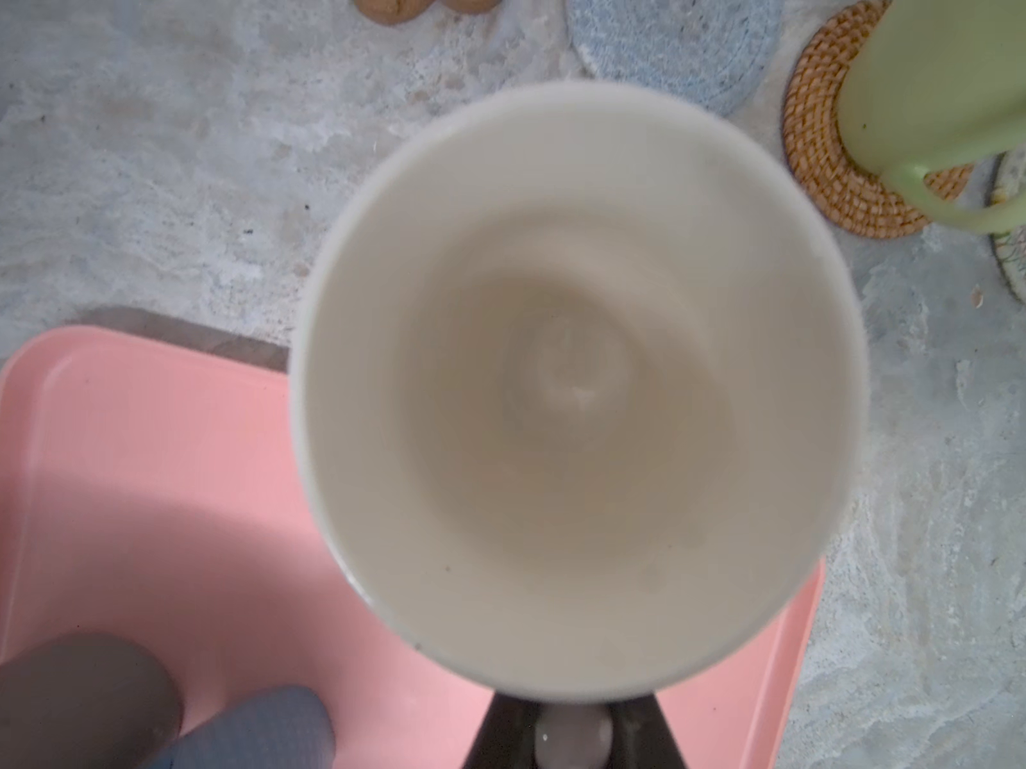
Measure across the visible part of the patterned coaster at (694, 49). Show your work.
Real size ≈ 9.3 cm
Edge pixels: (581, 57), (771, 57)
Apparent size = 771 - 581 = 190 px
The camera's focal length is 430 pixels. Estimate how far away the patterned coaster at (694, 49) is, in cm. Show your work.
Depth = focal length * real size / apparent size = 430 * 9.3 / 190 = 21.0 cm
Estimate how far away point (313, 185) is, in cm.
20.8
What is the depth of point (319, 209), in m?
0.209
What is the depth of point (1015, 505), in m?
0.250
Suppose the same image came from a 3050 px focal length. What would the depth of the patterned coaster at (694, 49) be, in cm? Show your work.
Depth = focal length * real size / apparent size = 3050 * 9.3 / 190 = 149.3 cm
